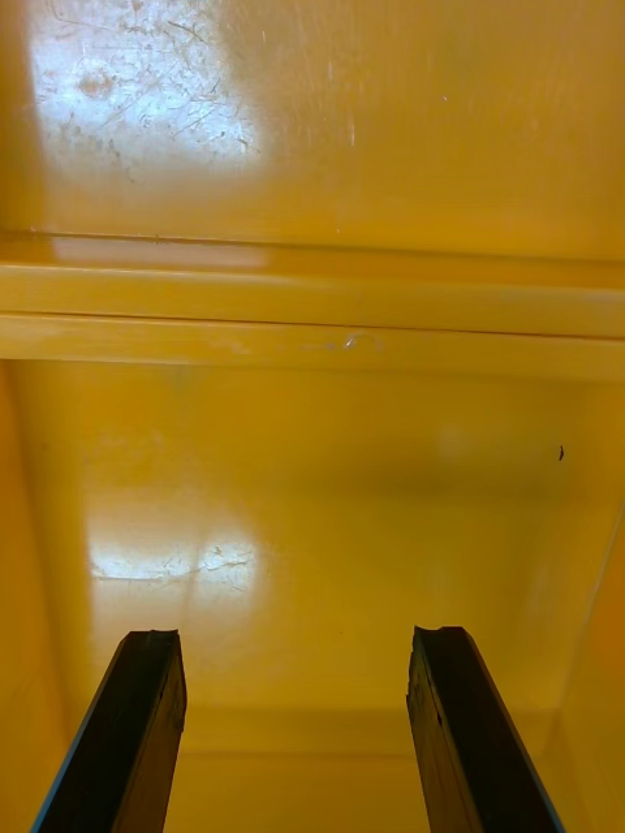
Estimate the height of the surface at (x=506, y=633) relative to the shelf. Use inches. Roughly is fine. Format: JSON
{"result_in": 0}

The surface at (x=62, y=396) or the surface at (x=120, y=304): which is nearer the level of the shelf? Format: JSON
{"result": "surface at (x=62, y=396)"}

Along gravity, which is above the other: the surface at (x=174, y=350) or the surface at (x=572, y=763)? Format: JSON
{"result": "surface at (x=174, y=350)"}

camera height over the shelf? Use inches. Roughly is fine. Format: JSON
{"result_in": 9}

